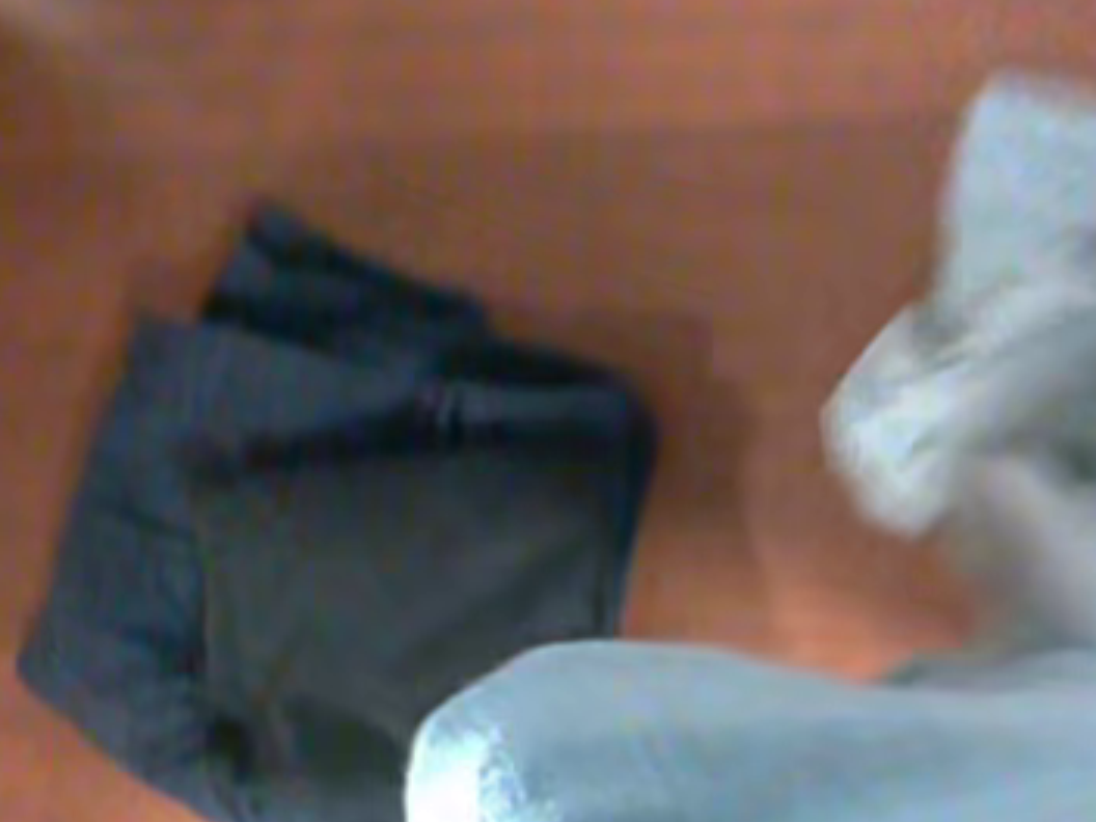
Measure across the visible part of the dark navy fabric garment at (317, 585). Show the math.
True size ~ 25.0 cm
Edges: (196, 809), (472, 300)
Size in pixels = sqrt((472 - 196)**2 + (809 - 300)**2) = 579 px
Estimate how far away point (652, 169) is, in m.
0.44
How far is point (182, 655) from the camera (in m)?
0.44
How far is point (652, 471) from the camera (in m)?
0.43
